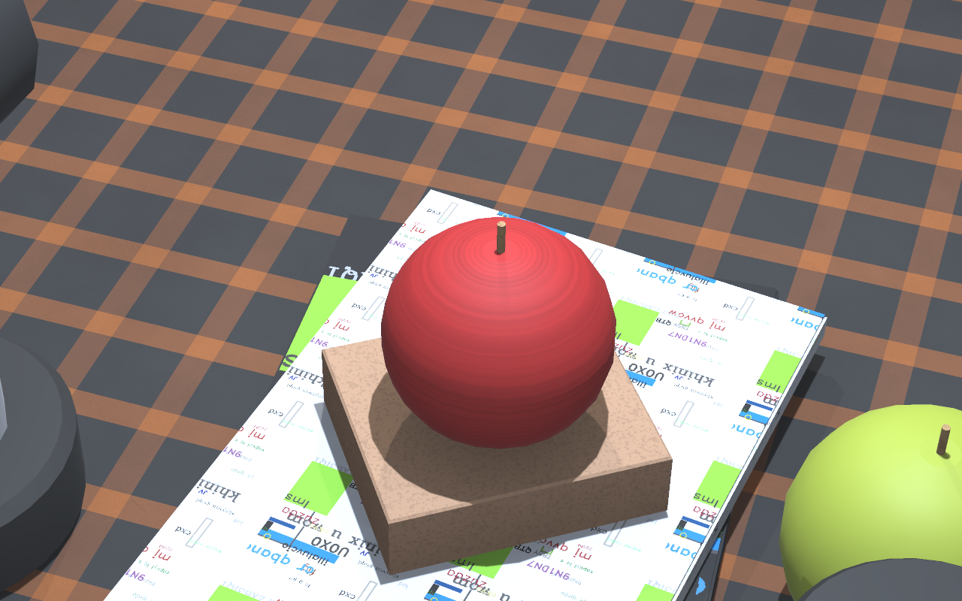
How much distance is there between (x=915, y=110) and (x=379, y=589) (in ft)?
1.119

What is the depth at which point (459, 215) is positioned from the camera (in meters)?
0.776

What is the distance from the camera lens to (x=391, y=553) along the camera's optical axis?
641 mm

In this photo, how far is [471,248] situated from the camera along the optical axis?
0.625 metres

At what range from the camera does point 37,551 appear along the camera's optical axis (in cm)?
66.6

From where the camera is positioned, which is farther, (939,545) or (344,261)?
(344,261)

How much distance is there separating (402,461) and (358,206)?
0.184 meters

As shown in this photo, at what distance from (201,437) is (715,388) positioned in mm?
173

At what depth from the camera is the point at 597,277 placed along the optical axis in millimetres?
635

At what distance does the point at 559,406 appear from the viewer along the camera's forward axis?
0.623 meters

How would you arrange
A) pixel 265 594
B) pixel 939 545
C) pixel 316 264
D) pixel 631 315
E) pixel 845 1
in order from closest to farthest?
pixel 939 545 → pixel 265 594 → pixel 631 315 → pixel 316 264 → pixel 845 1

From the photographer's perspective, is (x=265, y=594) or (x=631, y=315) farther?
(x=631, y=315)

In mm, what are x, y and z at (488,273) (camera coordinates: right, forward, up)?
(2, 617, 8)

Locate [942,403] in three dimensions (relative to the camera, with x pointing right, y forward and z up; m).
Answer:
(0.159, 0.736, -0.036)

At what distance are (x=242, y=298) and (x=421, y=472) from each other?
0.498 feet

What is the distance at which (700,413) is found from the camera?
0.702 meters

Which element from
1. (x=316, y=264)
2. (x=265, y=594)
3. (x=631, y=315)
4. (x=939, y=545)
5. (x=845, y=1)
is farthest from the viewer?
(x=845, y=1)

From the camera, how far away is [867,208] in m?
0.814

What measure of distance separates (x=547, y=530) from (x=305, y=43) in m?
0.308

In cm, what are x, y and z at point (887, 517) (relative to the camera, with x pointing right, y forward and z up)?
(11.5, 60.2, -6.1)

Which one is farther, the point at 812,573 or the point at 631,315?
the point at 631,315

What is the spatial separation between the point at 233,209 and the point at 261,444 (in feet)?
0.480

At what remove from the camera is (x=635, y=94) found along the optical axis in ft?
2.842
